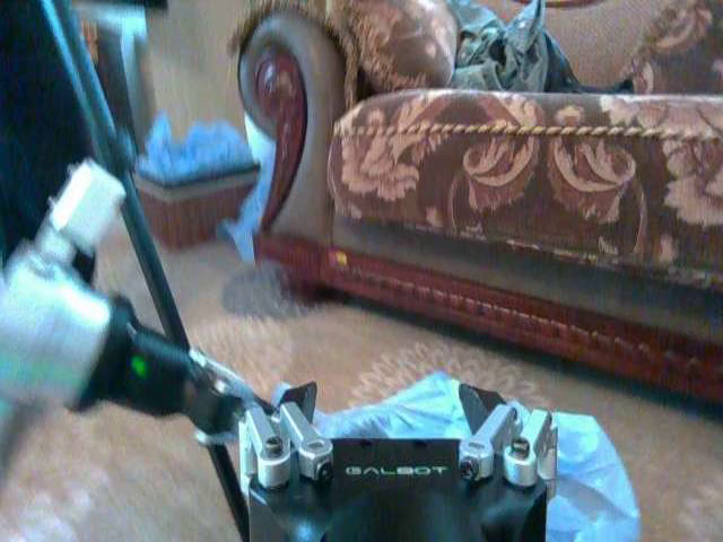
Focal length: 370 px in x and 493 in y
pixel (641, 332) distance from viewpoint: 71 cm.
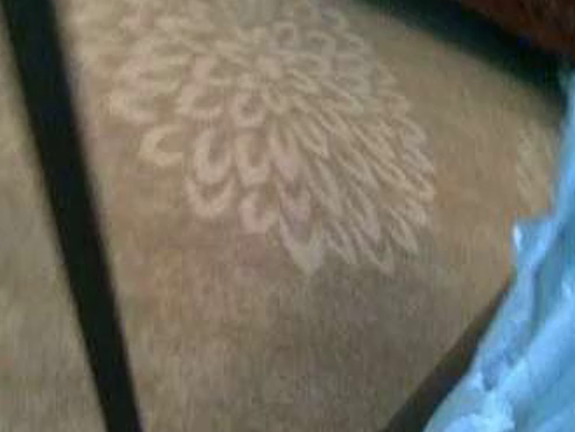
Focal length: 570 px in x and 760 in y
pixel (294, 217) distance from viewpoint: 53 cm.
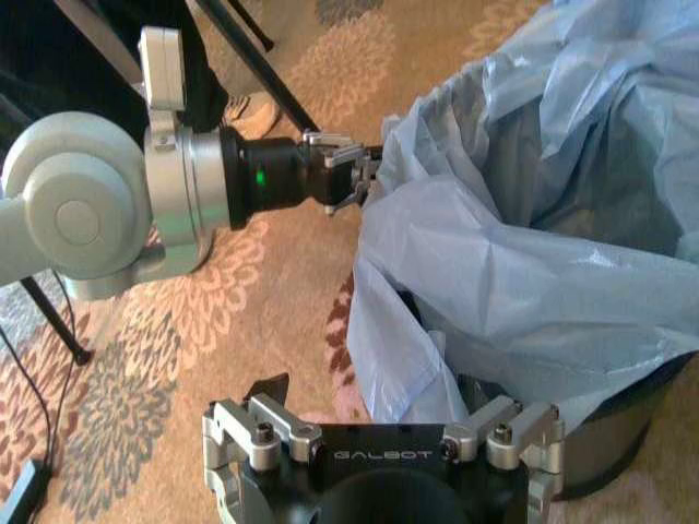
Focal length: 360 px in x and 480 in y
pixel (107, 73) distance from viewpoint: 76 cm.
